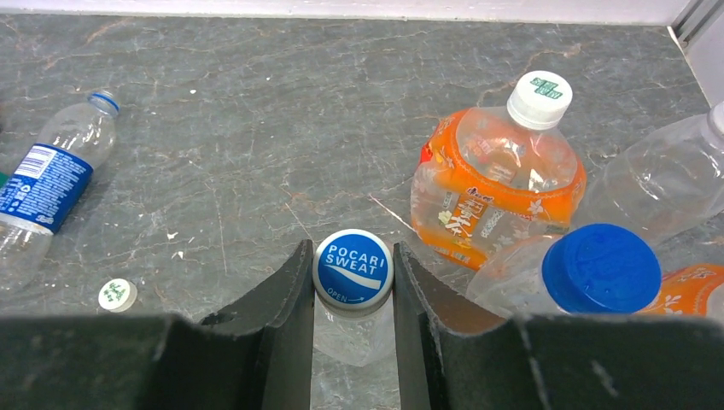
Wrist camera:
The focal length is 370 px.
- the bottle @ x=41, y=191 z distance from camera: 35.1 cm
- the white cap @ x=539, y=102_width: 2.9 cm
- the white cap @ x=539, y=102 distance to camera: 19.5 cm
